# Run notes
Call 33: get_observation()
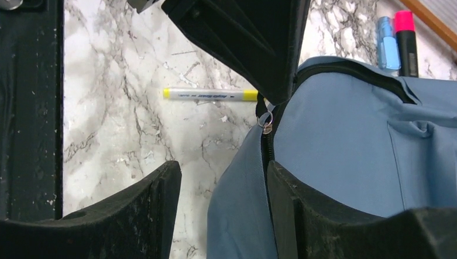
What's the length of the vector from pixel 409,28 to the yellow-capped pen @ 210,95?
300 mm.
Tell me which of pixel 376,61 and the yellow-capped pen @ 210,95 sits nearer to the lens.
The yellow-capped pen @ 210,95.
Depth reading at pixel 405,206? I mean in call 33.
248 mm.
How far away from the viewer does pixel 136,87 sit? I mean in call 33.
297 mm.
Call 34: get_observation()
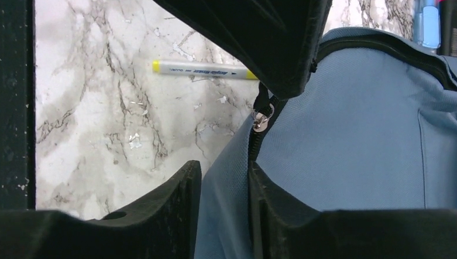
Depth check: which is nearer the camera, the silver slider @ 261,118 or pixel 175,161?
The silver slider @ 261,118.
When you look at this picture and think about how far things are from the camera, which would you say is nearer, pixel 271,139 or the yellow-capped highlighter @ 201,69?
Pixel 271,139.
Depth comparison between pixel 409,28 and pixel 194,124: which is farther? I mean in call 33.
Pixel 409,28.
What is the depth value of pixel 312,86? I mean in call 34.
174 mm.
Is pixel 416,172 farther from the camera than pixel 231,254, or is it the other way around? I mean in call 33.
Pixel 416,172.
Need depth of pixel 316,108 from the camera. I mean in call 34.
177 mm.
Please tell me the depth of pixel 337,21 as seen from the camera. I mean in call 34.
284 mm.
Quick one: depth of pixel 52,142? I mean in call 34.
234 mm.
